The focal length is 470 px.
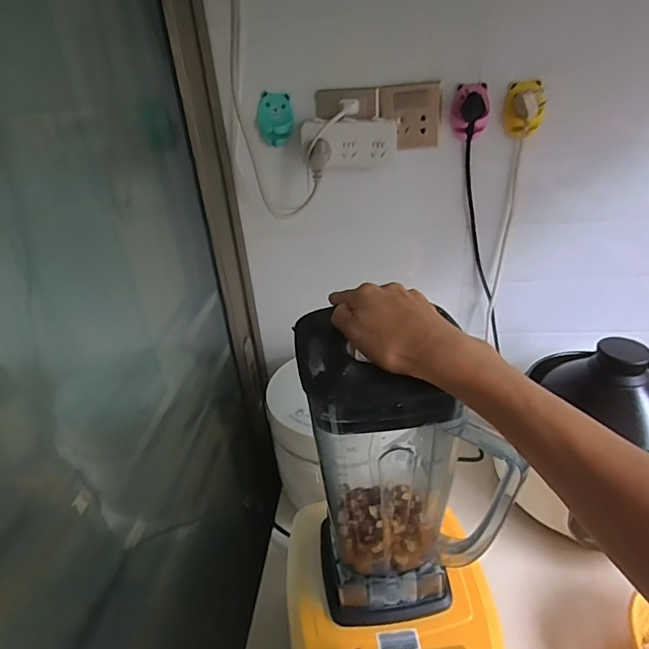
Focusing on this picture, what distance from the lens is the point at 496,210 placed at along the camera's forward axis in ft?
2.361

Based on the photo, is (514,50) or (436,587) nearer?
(436,587)

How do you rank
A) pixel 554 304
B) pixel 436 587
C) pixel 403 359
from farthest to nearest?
pixel 554 304
pixel 436 587
pixel 403 359

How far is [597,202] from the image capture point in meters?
0.898

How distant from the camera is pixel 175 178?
24.55 inches

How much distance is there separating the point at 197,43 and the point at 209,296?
340 millimetres

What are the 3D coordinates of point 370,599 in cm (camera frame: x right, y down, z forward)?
(4.5, 26.9, 45.4)

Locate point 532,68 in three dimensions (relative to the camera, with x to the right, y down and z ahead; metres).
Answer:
(0.401, -0.495, 0.899)

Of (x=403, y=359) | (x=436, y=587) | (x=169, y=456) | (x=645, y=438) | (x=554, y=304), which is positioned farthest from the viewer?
(x=554, y=304)

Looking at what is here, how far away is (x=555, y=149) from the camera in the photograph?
3.041 feet

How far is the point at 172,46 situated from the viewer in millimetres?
552

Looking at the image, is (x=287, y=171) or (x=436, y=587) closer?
(x=436, y=587)

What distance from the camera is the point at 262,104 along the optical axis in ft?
2.220

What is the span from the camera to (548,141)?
0.929 metres

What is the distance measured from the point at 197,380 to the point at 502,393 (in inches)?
23.27

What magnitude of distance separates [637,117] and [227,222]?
737 millimetres

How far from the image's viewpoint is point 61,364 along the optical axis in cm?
104.8

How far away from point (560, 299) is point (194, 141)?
806mm

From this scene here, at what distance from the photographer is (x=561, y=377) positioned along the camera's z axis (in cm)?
70.0

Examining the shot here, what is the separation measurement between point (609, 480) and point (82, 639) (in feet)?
2.016

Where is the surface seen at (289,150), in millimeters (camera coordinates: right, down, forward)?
(-53, -265, 706)

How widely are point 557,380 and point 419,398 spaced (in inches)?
18.84

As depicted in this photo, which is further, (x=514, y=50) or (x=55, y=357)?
(x=55, y=357)
